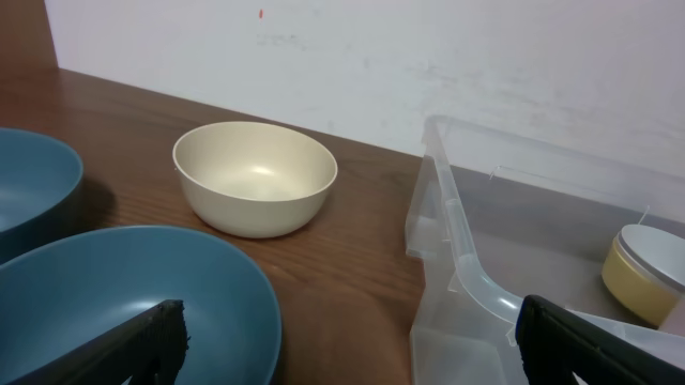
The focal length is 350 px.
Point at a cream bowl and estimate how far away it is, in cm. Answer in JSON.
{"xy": [258, 171], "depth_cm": 44.7}
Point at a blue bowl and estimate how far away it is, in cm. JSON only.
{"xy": [84, 282], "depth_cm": 23.5}
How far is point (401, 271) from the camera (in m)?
0.365
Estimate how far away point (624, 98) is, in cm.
53.7
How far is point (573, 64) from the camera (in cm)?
52.1
